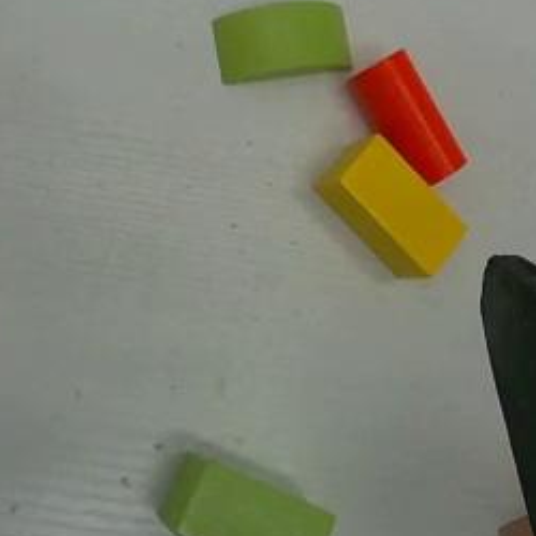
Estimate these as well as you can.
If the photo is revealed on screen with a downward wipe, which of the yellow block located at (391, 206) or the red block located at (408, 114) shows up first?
the red block

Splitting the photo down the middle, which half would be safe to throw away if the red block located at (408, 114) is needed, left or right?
left

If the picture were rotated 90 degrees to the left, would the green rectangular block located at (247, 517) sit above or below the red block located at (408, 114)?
below

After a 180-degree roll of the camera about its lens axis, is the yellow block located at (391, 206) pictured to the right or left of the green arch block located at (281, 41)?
left

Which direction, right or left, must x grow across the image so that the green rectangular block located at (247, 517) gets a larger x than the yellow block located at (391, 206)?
left

